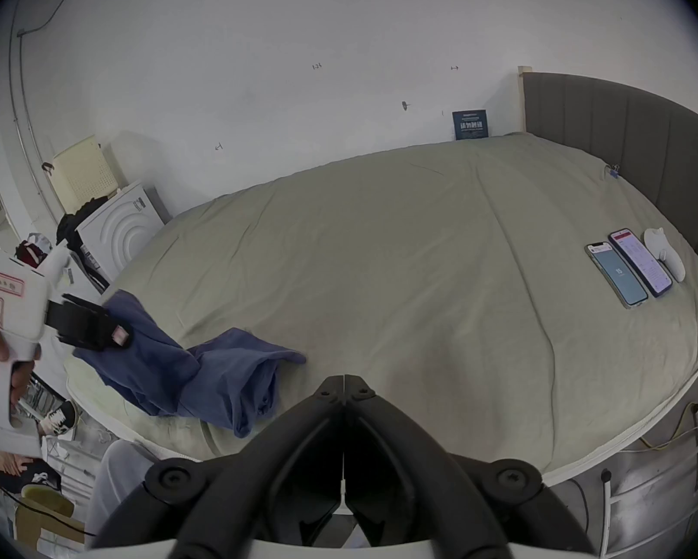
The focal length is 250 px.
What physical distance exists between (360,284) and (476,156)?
627 millimetres

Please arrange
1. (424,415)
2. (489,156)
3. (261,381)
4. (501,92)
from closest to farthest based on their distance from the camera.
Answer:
1. (424,415)
2. (261,381)
3. (489,156)
4. (501,92)

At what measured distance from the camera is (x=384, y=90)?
87.6cm

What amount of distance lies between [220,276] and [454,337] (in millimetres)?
494

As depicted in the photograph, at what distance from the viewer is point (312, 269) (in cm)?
44.7

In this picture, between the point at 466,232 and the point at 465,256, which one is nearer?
the point at 465,256

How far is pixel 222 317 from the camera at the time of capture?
1.344 ft

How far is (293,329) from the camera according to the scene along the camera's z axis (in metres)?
0.353

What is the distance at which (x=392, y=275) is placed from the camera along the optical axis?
383 mm

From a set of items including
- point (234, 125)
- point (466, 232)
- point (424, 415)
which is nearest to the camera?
point (424, 415)

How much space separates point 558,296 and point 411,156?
2.360ft

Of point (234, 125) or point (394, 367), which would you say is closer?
point (394, 367)

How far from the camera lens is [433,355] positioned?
27.0cm

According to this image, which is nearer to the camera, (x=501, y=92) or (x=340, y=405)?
(x=340, y=405)

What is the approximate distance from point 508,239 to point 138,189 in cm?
178.3

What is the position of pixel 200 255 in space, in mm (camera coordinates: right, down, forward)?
(-446, -71, 649)

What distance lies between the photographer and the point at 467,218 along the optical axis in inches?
17.26

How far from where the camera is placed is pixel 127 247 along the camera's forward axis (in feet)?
3.267

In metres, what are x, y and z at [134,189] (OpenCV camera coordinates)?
(-1.293, -0.541, 1.039)

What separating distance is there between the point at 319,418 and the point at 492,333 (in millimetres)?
267

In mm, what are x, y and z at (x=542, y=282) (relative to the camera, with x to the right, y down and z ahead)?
(282, 6, 288)

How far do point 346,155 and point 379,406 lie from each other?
3.961 feet

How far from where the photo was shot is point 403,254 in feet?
1.349
